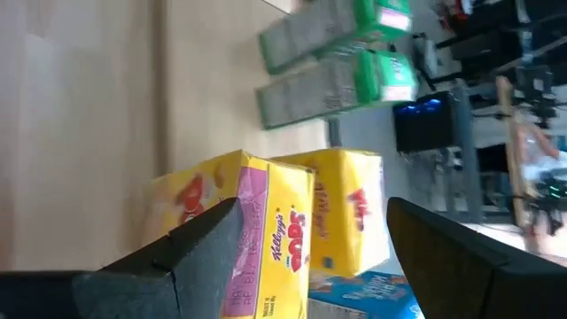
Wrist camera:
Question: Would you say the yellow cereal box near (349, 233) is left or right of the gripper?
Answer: Right!

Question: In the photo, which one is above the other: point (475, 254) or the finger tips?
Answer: The finger tips appear above point (475, 254) in the photo.

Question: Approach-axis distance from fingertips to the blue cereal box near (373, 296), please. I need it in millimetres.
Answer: Looks like 71 millimetres.

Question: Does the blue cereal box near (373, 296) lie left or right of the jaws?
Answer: Confirmed: right.

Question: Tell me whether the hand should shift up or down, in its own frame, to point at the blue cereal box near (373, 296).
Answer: To aim directly at the blue cereal box near (373, 296), the end effector must shift, in its own frame, down.

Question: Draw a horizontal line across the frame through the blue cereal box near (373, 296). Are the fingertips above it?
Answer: Yes.

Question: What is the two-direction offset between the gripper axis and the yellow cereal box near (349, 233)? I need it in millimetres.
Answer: The gripper should go 20 millimetres right and 31 millimetres down.

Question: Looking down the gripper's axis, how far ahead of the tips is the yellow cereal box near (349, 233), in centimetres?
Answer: Estimated 2.7 centimetres.

